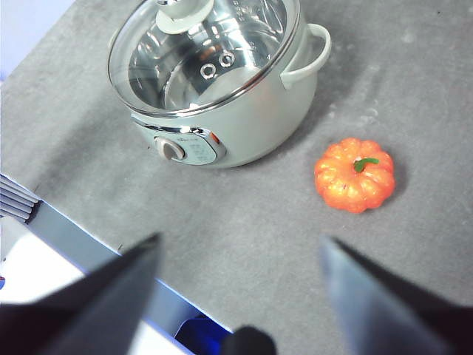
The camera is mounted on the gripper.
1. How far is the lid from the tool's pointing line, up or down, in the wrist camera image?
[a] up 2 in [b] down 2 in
[a]
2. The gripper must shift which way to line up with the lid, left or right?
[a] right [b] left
[b]
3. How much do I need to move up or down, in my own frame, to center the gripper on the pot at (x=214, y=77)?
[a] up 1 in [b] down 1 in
[a]
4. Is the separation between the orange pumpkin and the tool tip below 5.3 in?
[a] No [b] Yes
[a]
